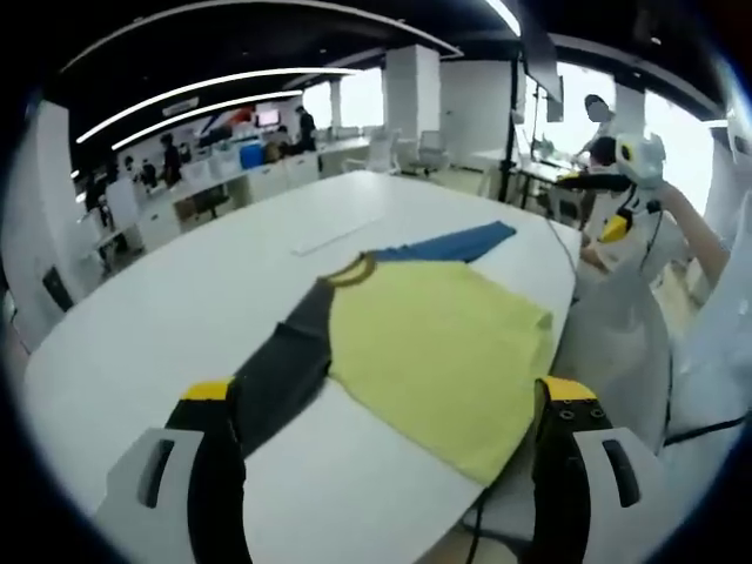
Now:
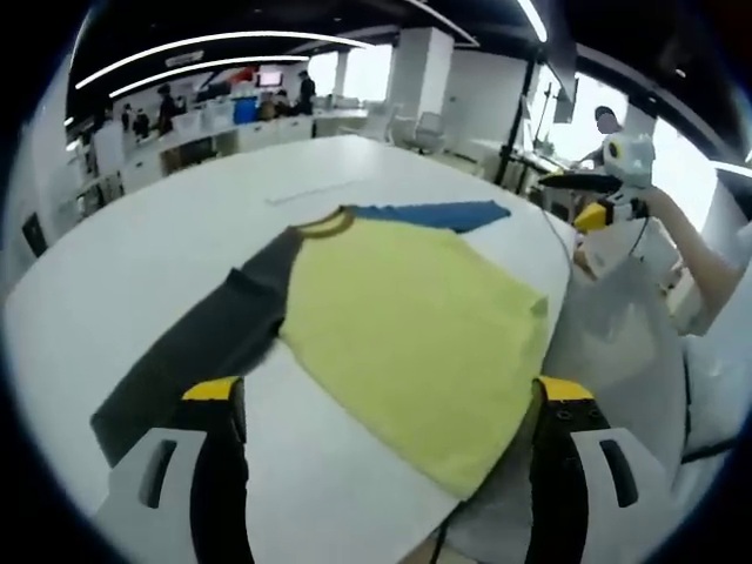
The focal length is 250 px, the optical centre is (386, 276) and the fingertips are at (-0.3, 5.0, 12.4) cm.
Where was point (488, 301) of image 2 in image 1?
[499, 323]
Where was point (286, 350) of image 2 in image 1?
[336, 386]
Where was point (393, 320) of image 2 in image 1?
[420, 351]
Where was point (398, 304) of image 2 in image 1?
[424, 337]
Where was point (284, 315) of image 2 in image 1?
[331, 357]
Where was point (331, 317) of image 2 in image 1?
[370, 355]
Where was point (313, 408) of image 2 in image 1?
[364, 428]
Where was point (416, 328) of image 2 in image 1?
[440, 355]
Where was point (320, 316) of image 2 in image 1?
[361, 355]
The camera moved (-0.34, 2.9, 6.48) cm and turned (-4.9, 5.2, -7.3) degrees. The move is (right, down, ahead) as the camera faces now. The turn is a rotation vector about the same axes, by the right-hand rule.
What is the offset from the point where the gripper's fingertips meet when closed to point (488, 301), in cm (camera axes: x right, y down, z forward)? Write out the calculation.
In image 1: (499, 323)
Lens distortion: too large to triangulate
Estimated depth ≈ 33.4 cm
Right of the camera ≈ 14.5 cm
Down from the camera ≈ 3.6 cm
Offset = (right, down, depth) - fingertips = (14.5, 3.6, 33.4) - (-0.3, 5.0, 12.4) = (14.8, -1.4, 21.0) cm
Would closing now pinch that exact spot? no
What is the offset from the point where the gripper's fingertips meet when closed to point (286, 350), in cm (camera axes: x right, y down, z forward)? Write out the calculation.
In image 1: (336, 386)
Lens distortion: too large to triangulate
Estimated depth ≈ 23.9 cm
Right of the camera ≈ -10.5 cm
Down from the camera ≈ 7.8 cm
Offset = (right, down, depth) - fingertips = (-10.5, 7.8, 23.9) - (-0.3, 5.0, 12.4) = (-10.2, 2.8, 11.5) cm
Would closing now pinch that exact spot? no
